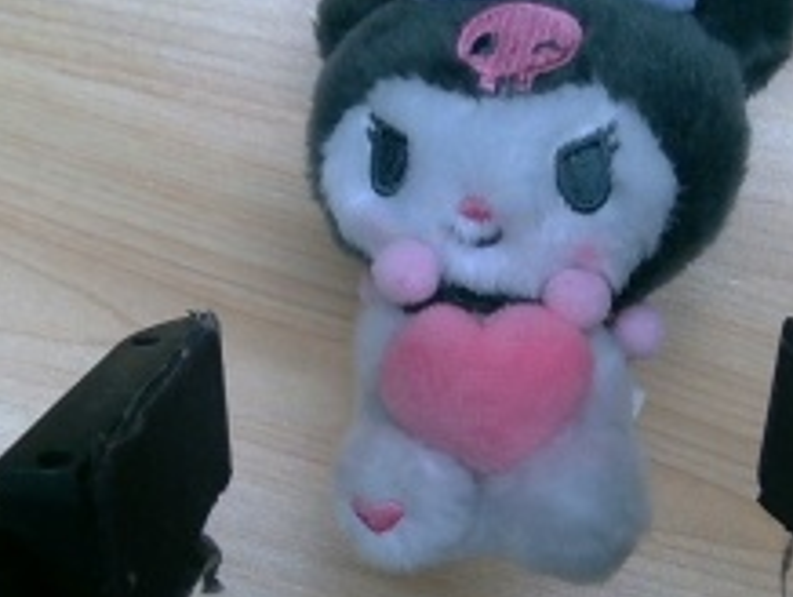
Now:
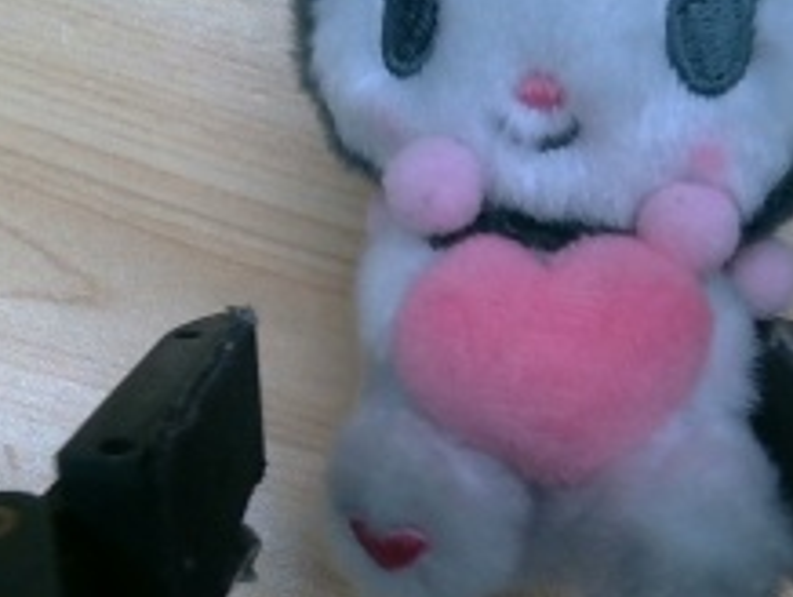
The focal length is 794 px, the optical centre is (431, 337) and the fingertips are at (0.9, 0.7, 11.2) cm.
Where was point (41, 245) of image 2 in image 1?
[111, 305]
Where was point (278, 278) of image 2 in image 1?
[291, 330]
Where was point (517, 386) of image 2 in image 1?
[460, 405]
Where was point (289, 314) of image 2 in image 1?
[299, 357]
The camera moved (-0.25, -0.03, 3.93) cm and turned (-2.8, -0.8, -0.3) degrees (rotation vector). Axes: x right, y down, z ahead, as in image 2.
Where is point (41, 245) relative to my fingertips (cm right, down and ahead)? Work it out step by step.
Same point in image 1: (111, 305)
Lens distortion: small
Without the rotation = (111, 305) rotated by (2.8, 0.8, 0.3) degrees = (123, 265)
Disparity in x = 123 − 41 = 82 px
Pixels from centre = 123 − 431 = -308 px
Depth = (focal length × move right − pixels from centre × move ahead) / disparity = (794 × (-0.25) − (-308) × 3.93) / 82 = (-198.5 − (-1210.44)) / 82 = 1011.94 / 82 = 12.3 cm
Right of the camera = (x − centre x) × depth / focal length = (41 − 431) × 12.3 / 794 = -6.0 cm
Down from the camera = (y − centre y) × depth / focal length = (245 − 337) × 12.3 / 794 = -1.4 cm
From the fingertips = (right, down, depth) − fingertips = (-6.0, -1.4, 12.3) − (0.9, 0.7, 11.2) = (-6.9, -2.1, 1.1) cm
Between the fingers? no
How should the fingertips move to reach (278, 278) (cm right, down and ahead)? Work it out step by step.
Same point in image 1: (291, 330)
Lens distortion: small
Without the rotation = (291, 330) rotated by (2.8, 0.8, 0.3) degrees = (302, 291)
Disparity in x = 302 − 278 = 24 px
Pixels from centre = 302 − 431 = -129 px
Depth = (focal length × move right − pixels from centre × move ahead) / disparity = (794 × (-0.25) − (-129) × 3.93) / 24 = (-198.5 − (-506.97)) / 24 = 308.47 / 24 = 12.9 cm
Right of the camera = (x − centre x) × depth / focal length = (278 − 431) × 12.9 / 794 = -2.5 cm
Down from the camera = (y − centre y) × depth / focal length = (278 − 337) × 12.9 / 794 = -1.0 cm
From the fingertips = (right, down, depth) − fingertips = (-2.5, -1.0, 12.9) − (0.9, 0.7, 11.2) = (-3.4, -1.7, 1.7) cm
Between the fingers? no
